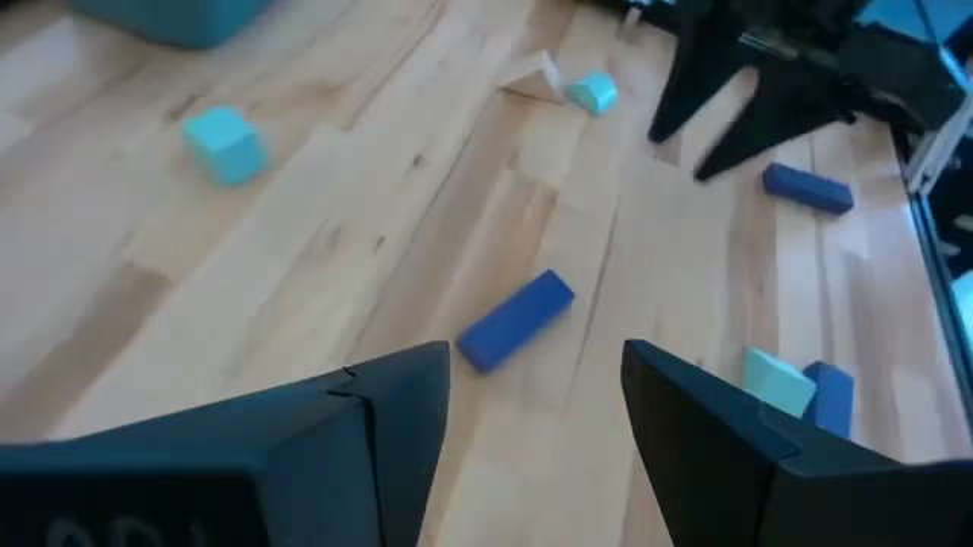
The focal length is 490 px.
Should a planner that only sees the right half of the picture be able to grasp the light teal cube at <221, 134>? no
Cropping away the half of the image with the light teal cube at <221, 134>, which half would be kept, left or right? right
